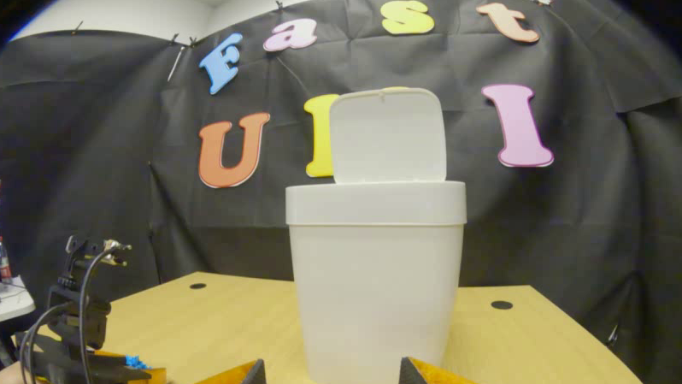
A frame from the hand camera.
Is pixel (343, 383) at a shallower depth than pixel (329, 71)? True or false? True
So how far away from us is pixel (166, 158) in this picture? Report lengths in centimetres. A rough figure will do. 97
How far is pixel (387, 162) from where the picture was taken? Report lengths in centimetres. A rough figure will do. 46
